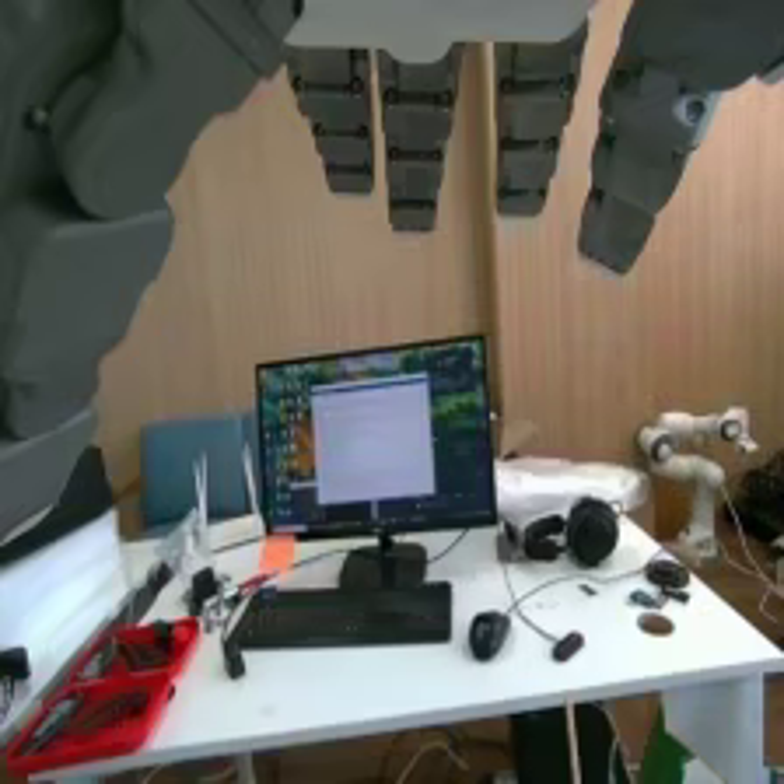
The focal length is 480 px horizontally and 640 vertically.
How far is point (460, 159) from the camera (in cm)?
279.3
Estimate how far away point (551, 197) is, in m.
2.57
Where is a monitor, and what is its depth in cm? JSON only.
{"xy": [376, 442], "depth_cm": 111.0}
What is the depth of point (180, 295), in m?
2.83
